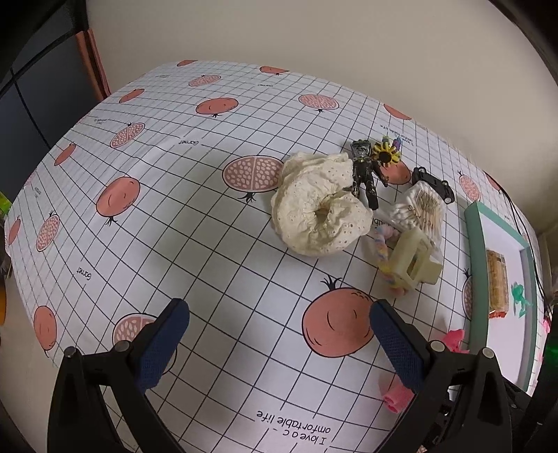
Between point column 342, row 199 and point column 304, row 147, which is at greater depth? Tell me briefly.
That would be point column 304, row 147.

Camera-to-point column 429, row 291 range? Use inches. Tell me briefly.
7.2 inches from the camera.

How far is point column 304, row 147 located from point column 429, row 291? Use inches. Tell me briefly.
About 8.9 inches apart.

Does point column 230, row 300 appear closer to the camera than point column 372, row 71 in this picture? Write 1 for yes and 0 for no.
1

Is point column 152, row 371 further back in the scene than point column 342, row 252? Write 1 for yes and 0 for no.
0

